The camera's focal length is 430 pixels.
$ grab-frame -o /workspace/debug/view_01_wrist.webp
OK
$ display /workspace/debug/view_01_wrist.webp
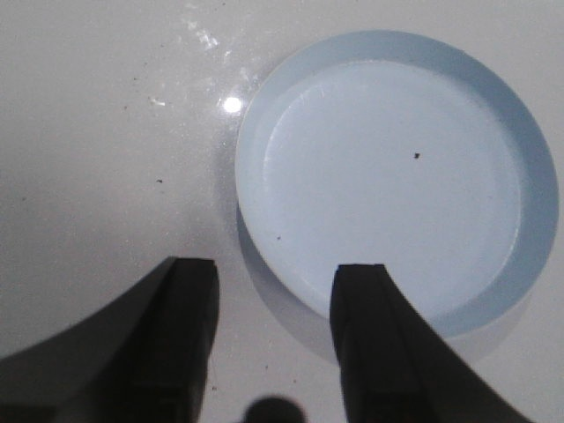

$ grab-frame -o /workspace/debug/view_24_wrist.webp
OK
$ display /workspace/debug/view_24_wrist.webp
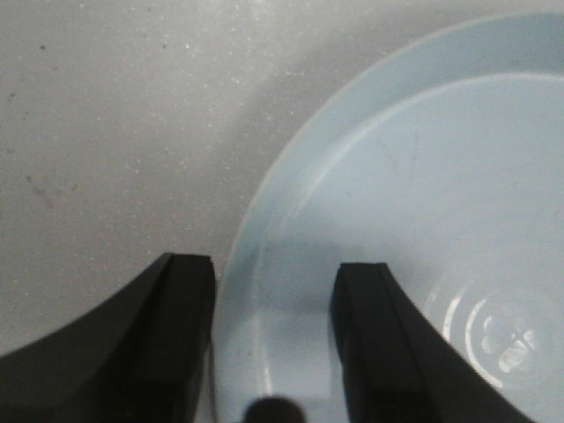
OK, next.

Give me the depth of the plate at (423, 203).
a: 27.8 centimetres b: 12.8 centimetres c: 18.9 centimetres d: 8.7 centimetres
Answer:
b
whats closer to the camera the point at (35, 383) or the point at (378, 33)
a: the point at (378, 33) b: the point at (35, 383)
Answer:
b
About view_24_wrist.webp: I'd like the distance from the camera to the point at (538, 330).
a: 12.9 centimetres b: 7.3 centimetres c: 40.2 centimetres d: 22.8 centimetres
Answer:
a
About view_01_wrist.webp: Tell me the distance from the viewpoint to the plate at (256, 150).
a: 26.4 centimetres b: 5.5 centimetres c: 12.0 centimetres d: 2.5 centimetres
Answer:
a
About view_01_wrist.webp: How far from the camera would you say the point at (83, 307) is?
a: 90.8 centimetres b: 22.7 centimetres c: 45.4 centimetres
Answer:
b
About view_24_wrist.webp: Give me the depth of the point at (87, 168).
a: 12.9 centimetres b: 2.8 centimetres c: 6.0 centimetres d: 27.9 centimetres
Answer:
a
